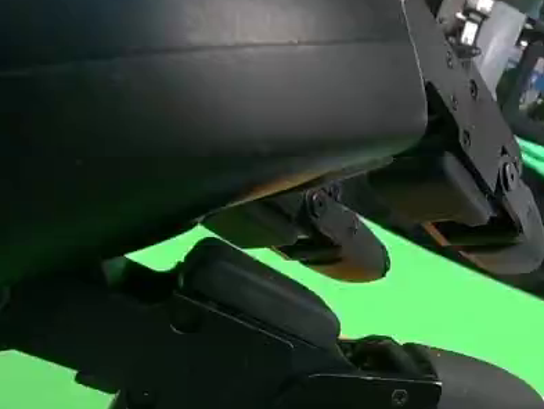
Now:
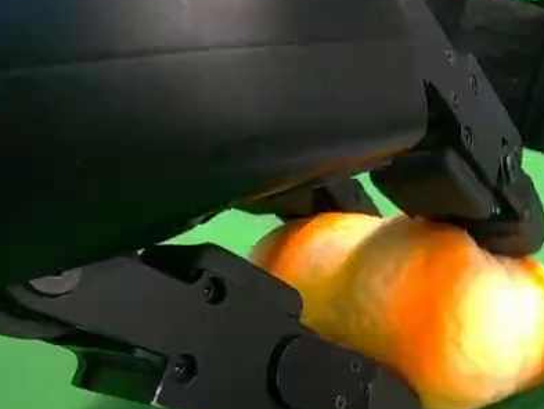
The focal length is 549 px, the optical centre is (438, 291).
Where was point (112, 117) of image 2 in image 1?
on the gripper
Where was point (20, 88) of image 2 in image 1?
on the gripper
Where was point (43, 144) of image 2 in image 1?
on the gripper
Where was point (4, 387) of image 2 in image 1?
out of view
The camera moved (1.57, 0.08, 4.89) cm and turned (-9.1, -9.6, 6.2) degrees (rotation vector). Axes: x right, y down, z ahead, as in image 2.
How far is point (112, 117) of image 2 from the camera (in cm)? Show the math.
Same point in image 1: it moves with the camera, so can't triangulate
Depth ≈ 5.4 cm
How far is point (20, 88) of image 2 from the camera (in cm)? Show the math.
Same point in image 1: it moves with the camera, so can't triangulate
Depth ≈ 4.9 cm
